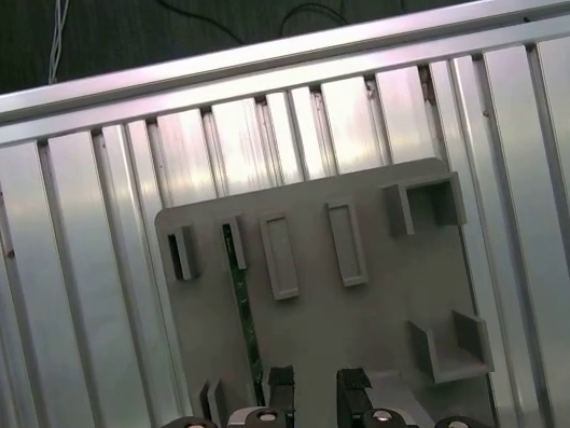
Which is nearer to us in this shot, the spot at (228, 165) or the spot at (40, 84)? the spot at (228, 165)
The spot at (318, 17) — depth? 1.153 m
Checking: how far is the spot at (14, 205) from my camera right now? 0.308 m
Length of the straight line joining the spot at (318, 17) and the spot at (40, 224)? 1.035 m
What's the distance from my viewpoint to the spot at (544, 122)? 0.308 m
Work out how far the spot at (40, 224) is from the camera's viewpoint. 0.307 m
